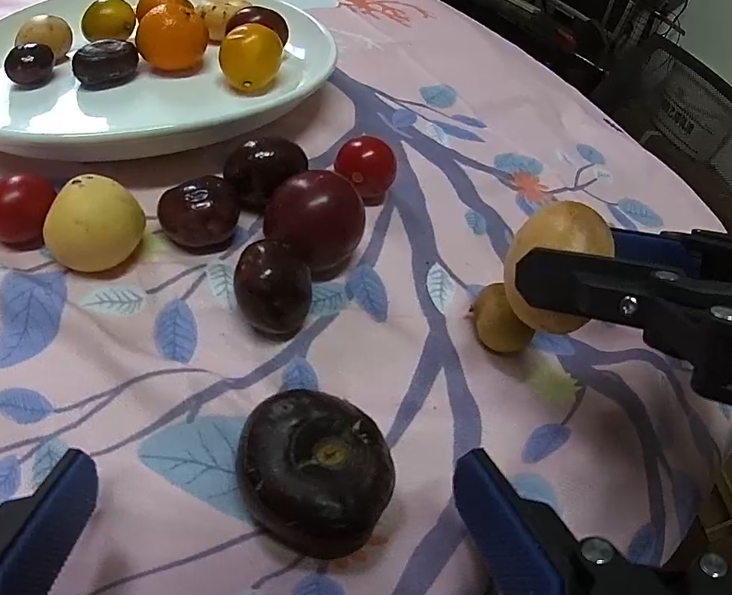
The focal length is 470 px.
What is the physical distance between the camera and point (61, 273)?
0.15 metres

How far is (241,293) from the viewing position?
0.15 meters

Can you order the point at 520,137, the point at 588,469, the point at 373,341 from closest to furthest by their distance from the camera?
the point at 588,469
the point at 373,341
the point at 520,137

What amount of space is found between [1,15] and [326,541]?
53.0 cm

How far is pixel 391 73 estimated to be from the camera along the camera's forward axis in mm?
332

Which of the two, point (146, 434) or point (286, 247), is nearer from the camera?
point (146, 434)

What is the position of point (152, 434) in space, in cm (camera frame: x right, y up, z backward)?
(-6.4, -4.2, -12.8)

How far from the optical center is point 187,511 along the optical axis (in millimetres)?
117

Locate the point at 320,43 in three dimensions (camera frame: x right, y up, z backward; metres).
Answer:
(-0.023, 0.168, -0.277)

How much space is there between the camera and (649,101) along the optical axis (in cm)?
108.4

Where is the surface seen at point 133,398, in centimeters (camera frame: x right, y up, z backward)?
(-7.3, -3.2, -13.3)

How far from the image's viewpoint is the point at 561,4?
122.6cm

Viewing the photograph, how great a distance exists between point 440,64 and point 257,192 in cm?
26.2

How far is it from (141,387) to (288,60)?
0.803ft

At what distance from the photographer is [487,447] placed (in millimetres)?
153

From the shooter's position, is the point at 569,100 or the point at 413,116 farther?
the point at 569,100

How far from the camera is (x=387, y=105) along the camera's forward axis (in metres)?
0.30

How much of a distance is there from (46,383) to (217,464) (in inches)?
2.52

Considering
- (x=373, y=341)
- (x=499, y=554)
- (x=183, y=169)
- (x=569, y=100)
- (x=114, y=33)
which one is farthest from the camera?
(x=569, y=100)

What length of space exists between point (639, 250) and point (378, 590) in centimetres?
14.6

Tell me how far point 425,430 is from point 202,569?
84mm

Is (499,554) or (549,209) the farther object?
(549,209)

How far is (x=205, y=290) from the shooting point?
16.5 centimetres
